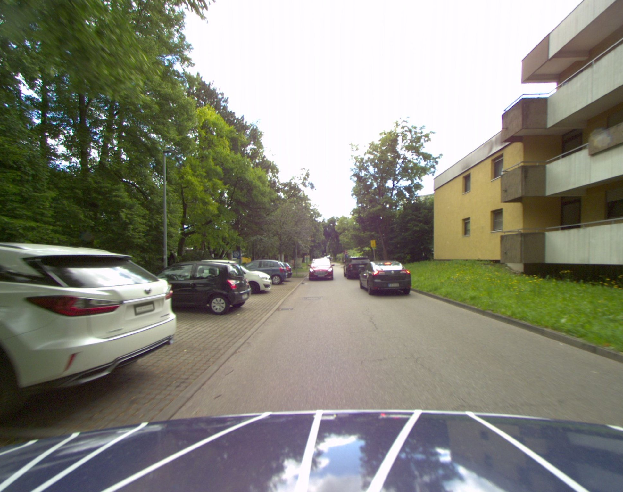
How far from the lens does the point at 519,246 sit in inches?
462

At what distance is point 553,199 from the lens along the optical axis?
41.9ft

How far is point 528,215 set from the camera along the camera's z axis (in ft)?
42.0

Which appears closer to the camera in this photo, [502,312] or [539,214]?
[502,312]

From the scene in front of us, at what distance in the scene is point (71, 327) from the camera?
8.83 ft

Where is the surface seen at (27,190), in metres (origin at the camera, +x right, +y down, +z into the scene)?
(-11.46, -2.19, 12.36)

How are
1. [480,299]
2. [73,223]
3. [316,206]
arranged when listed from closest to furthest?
1. [480,299]
2. [73,223]
3. [316,206]

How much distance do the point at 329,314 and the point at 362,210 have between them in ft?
69.3

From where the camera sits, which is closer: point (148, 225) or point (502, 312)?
point (502, 312)

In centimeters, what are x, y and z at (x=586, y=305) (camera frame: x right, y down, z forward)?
(683, 147, 691)

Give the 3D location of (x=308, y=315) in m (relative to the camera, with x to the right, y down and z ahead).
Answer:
(-0.07, 2.15, 8.81)

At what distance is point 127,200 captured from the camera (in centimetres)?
1530

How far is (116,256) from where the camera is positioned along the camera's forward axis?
15427mm

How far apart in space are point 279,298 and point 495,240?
11557 millimetres

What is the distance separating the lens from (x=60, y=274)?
2988mm

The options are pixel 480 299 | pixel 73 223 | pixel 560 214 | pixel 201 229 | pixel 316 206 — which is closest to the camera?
pixel 480 299

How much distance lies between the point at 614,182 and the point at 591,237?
2348mm

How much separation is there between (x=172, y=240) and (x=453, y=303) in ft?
51.2

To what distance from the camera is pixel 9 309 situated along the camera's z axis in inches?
102

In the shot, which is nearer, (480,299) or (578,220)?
(480,299)

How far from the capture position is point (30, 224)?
12.8m

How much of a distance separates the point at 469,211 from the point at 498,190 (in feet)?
9.81

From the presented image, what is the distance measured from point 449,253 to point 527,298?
43.0 feet
